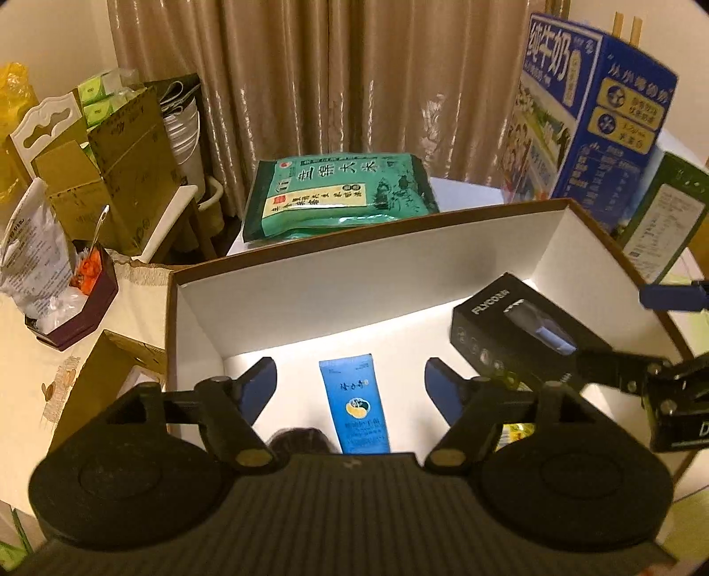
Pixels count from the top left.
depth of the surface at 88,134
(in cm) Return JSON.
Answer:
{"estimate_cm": 53.6}
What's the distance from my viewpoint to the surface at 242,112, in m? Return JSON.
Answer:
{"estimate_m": 1.179}
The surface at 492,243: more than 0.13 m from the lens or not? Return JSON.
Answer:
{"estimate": true}
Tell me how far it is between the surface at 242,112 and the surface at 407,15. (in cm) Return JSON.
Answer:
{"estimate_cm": 75.6}
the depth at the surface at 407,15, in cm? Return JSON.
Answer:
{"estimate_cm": 86.6}
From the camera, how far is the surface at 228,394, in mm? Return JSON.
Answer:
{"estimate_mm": 96}
